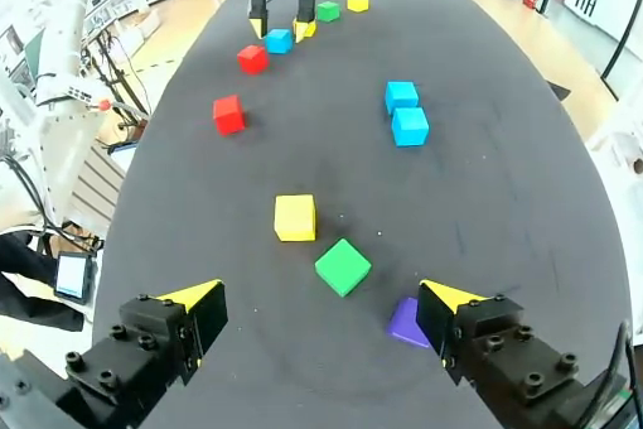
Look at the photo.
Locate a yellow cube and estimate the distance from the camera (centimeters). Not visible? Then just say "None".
(295, 217), 20.7 cm

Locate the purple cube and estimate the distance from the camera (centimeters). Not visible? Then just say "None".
(407, 323), 16.4 cm

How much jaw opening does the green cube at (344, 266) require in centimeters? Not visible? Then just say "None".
3.3 cm

